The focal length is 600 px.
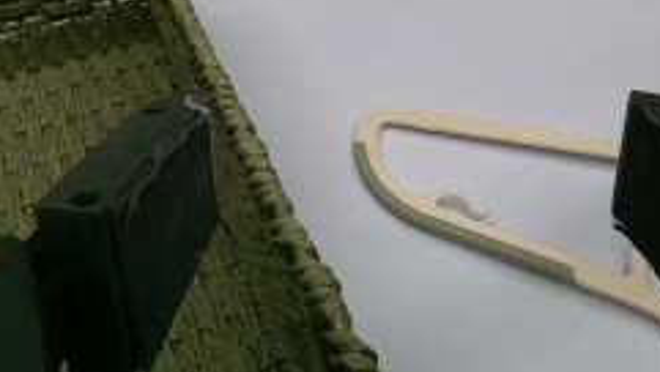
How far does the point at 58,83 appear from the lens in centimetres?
34.1

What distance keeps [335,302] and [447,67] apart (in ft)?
0.838

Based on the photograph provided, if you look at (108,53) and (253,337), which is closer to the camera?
(253,337)

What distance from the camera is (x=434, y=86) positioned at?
33.1cm

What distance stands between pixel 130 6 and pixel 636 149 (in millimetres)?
354

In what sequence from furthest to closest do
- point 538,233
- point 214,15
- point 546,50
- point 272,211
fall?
point 214,15 > point 546,50 > point 538,233 > point 272,211

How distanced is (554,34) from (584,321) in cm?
19.7

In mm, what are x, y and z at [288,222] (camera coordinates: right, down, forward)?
(-8, 7, 127)

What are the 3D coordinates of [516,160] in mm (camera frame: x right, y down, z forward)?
(94, -13, 294)

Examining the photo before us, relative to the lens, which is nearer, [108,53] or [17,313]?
[17,313]

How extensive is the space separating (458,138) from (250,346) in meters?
0.147

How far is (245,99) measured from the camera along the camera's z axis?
33.1 cm

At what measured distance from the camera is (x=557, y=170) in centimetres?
28.8

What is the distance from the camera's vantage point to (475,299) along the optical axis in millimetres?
246

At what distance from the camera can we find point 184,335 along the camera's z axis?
0.240 metres

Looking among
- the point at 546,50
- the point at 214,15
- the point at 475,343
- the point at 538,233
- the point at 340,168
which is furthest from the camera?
the point at 214,15

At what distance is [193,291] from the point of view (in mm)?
252

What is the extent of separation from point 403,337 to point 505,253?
5.9 centimetres

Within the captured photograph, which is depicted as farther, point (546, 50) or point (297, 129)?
point (546, 50)

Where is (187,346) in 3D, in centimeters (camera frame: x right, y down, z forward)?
(-5.3, 6.0, 23.7)

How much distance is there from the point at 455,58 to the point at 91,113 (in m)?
0.206

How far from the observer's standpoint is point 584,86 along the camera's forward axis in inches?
12.89

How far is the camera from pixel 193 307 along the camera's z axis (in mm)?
247
